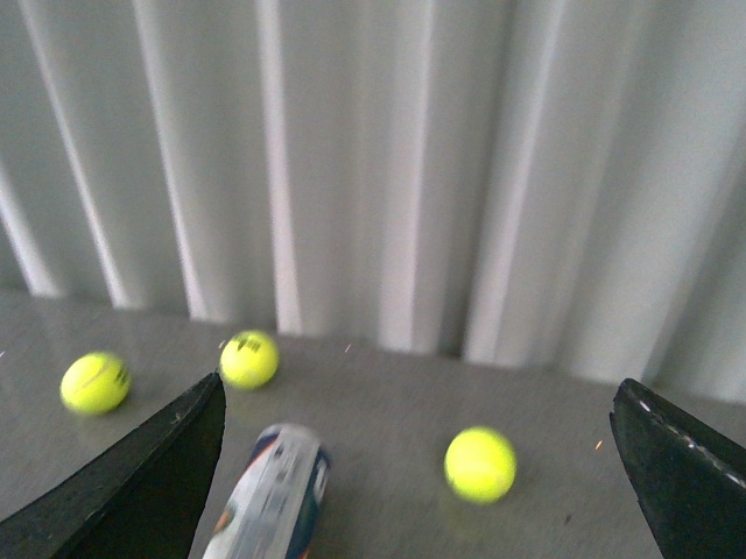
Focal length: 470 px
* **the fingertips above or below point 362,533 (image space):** above
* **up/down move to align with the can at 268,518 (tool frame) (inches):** down by 11
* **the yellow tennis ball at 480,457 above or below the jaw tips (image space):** below
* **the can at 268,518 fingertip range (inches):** 12
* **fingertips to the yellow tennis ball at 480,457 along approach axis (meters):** 0.22
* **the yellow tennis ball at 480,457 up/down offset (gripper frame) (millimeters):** down by 292
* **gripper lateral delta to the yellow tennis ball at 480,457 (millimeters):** right by 93
